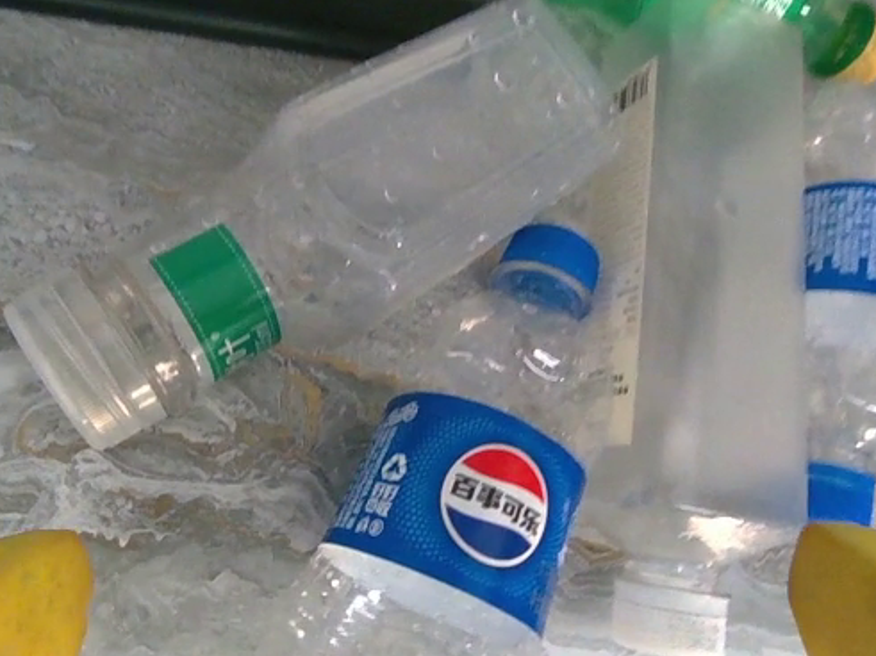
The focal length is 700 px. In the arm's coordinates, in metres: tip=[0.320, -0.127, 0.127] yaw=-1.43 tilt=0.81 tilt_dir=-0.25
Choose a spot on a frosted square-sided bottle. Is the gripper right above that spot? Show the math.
Frosted square-sided bottle: pixel (411, 161)
Spot straight below the gripper: (318, 543)
Offset right in the picture ~ 0.015 m
Offset up in the picture ~ 0.089 m
Picture right, in the arm's axes = (cos(yaw), sin(yaw)) = (cos(-1.43), sin(-1.43)) = (0.140, -0.990)
Picture up, in the arm's axes = (-sin(yaw), cos(yaw)) = (0.990, 0.140)
Move = offset right * picture right + offset up * picture up = 0.015 * (0.140, -0.990) + 0.089 * (0.990, 0.140) = (0.090, -0.002) m
Target = tip + move = (0.320, -0.127) + (0.090, -0.002) = (0.410, -0.129) m
Distance to move = sqrt(0.090**2 + (-0.002)**2) = 0.090 m
Lined up (within 0.02 m)? 0.090 >= 0.02, so no
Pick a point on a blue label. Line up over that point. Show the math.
Blue label: pixel (462, 498)
Spot straight below the gripper: (318, 543)
Offset right in the picture ~ 0.029 m
Offset up in the picture ~ 0.010 m
Picture right, in the arm's axes = (cos(yaw), sin(yaw)) = (cos(-1.43), sin(-1.43)) = (0.140, -0.990)
Picture up, in the arm's axes = (-sin(yaw), cos(yaw)) = (0.990, 0.140)
Move = offset right * picture right + offset up * picture up = 0.029 * (0.140, -0.990) + 0.010 * (0.990, 0.140) = (0.014, -0.027) m
Target = tip + move = (0.320, -0.127) + (0.014, -0.027) = (0.334, -0.154) m
Distance to move = sqrt(0.014**2 + (-0.027)**2) = 0.030 m
Already lined up (within 0.02 m)? 0.030 >= 0.02, so no
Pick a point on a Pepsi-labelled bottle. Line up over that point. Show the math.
Pepsi-labelled bottle: pixel (411, 623)
Spot straight below the gripper: (318, 543)
Offset right in the picture ~ 0.016 m
Offset up in the picture ~ -0.015 m
Picture right, in the arm's axes = (cos(yaw), sin(yaw)) = (cos(-1.43), sin(-1.43)) = (0.140, -0.990)
Picture up, in the arm's axes = (-sin(yaw), cos(yaw)) = (0.990, 0.140)
Move = offset right * picture right + offset up * picture up = 0.016 * (0.140, -0.990) + (-0.015) * (0.990, 0.140) = (-0.013, -0.018) m
Target = tip + move = (0.320, -0.127) + (-0.013, -0.018) = (0.307, -0.145) m
Distance to move = sqrt((-0.013)**2 + (-0.018)**2) = 0.022 m
Already lined up (within 0.02 m)? 0.022 >= 0.02, so no
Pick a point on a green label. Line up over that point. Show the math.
Green label: pixel (209, 275)
Spot straight below the gripper: (318, 543)
Offset right in the picture ~ -0.029 m
Offset up in the picture ~ 0.058 m
Picture right, in the arm's axes = (cos(yaw), sin(yaw)) = (cos(-1.43), sin(-1.43)) = (0.140, -0.990)
Picture up, in the arm's axes = (-sin(yaw), cos(yaw)) = (0.990, 0.140)
Move = offset right * picture right + offset up * picture up = -0.029 * (0.140, -0.990) + 0.058 * (0.990, 0.140) = (0.053, 0.037) m
Target = tip + move = (0.320, -0.127) + (0.053, 0.037) = (0.373, -0.090) m
Distance to move = sqrt(0.053**2 + 0.037**2) = 0.065 m
Already lined up (within 0.02 m)? 0.065 >= 0.02, so no
